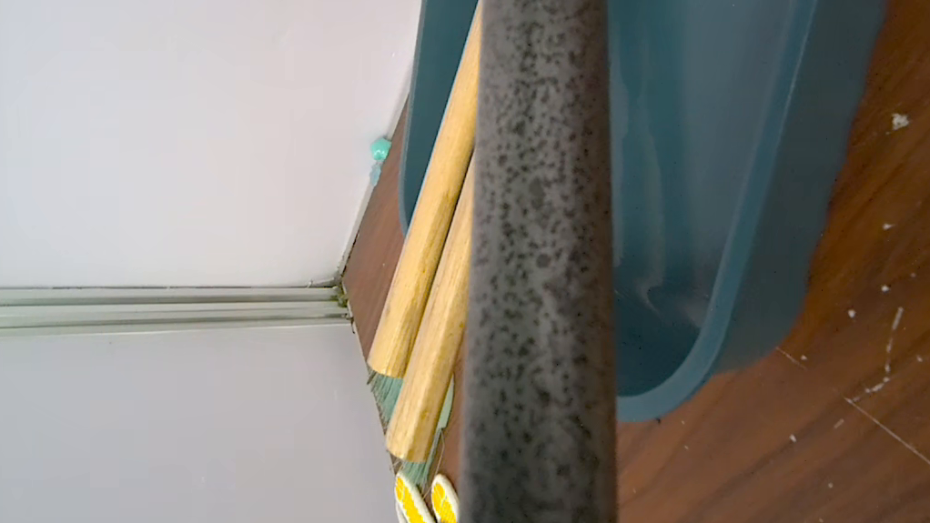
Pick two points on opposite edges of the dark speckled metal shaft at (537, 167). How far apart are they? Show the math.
Physical size ≈ 1.9 cm
Edge pixels: (478, 167), (609, 167)
Size in pixels = 609 - 478 = 131 px
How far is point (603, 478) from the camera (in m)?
0.07
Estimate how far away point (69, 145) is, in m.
0.50
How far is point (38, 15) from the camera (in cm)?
42.7
